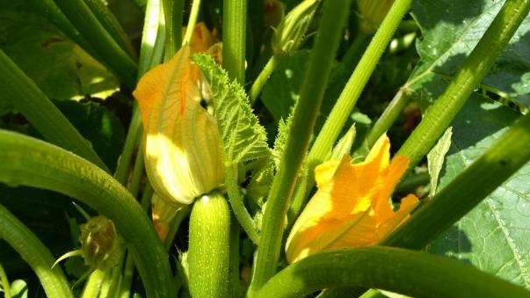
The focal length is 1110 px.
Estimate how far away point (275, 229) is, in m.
0.75
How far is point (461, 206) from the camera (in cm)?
64.7
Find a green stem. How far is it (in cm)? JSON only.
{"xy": [25, 251], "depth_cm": 84.0}
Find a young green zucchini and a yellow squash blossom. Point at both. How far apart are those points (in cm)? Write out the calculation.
Young green zucchini: at (208, 259), depth ≈ 79.0 cm
Yellow squash blossom: at (178, 132), depth ≈ 78.3 cm
Difference in the image plane ≈ 9.3 cm
Depth difference = 79.0 - 78.3 = 0.7 cm
Distance = sqrt(difference in the image plane^2 + depth difference^2) = sqrt(9.3^2 + 0.7^2) = 9.3 cm
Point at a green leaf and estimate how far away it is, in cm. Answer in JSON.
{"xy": [495, 236], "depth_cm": 87.2}
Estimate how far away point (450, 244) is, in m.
0.86
